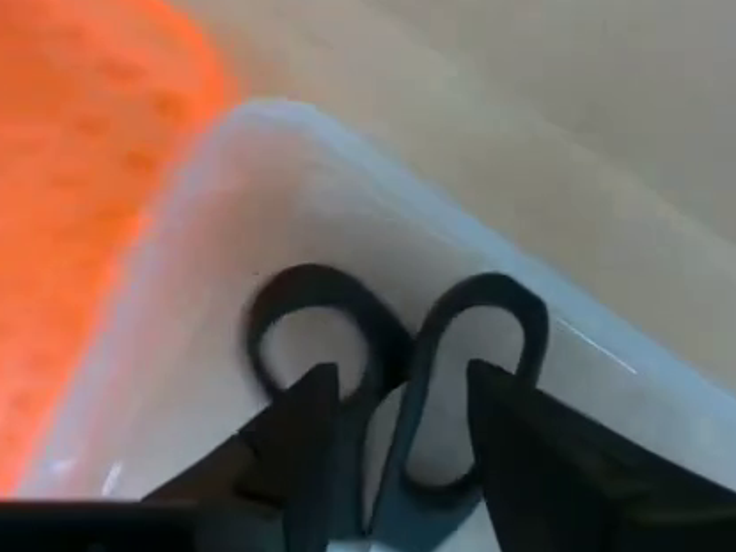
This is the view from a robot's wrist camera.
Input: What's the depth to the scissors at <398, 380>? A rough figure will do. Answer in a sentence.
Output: Seen from the camera, the scissors at <398, 380> lies at a depth of 13 cm.
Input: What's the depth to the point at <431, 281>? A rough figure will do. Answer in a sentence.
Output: Seen from the camera, the point at <431, 281> lies at a depth of 14 cm.
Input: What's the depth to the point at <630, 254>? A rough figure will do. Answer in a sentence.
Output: Seen from the camera, the point at <630, 254> lies at a depth of 13 cm.
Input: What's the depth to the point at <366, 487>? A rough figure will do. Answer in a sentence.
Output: Seen from the camera, the point at <366, 487> lies at a depth of 14 cm.
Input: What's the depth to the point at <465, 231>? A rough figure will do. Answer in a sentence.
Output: Seen from the camera, the point at <465, 231> lies at a depth of 14 cm.
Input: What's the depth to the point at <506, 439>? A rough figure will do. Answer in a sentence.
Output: Seen from the camera, the point at <506, 439> lies at a depth of 9 cm.
